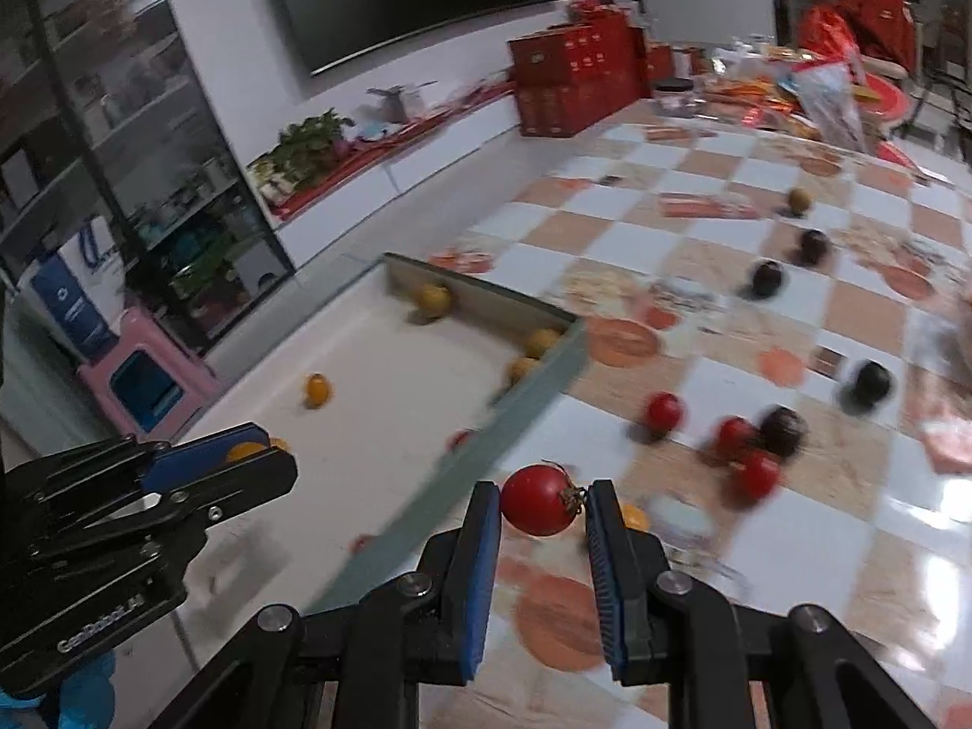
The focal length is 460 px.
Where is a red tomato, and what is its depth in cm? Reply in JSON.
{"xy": [541, 499], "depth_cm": 11.6}
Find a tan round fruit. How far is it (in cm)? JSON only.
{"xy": [541, 340], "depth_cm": 26.9}
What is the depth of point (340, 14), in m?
1.347
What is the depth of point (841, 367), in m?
0.239
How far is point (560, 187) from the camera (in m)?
0.459
